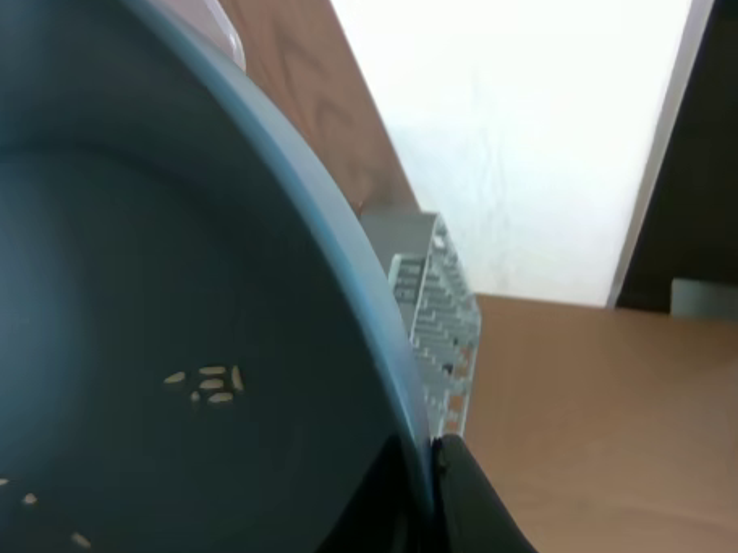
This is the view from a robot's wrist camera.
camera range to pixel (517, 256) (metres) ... 1.031
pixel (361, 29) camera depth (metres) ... 0.577
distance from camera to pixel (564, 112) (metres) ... 0.620
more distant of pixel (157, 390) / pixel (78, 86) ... pixel (157, 390)
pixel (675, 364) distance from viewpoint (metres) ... 1.071
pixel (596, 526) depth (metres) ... 1.009
